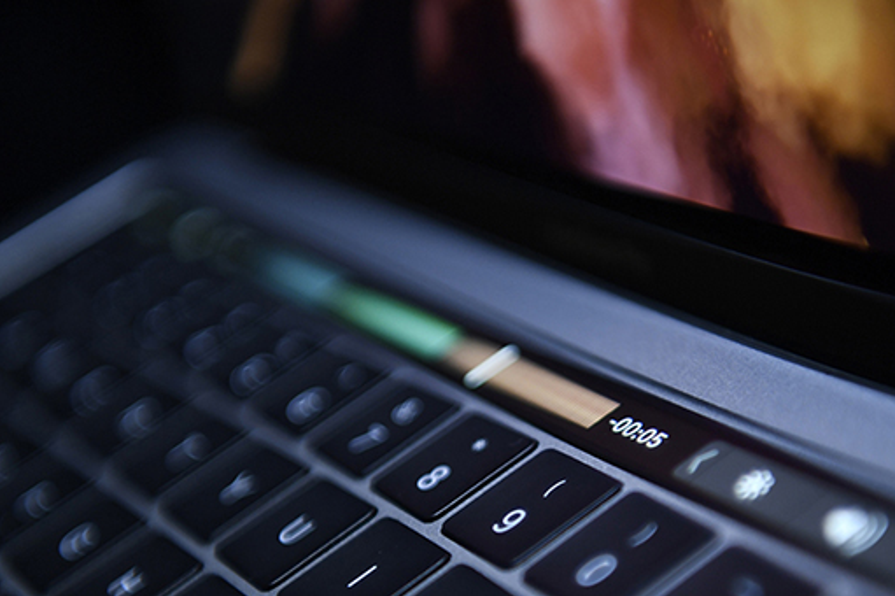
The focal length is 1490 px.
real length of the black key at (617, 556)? Around 16 mm, longest side.
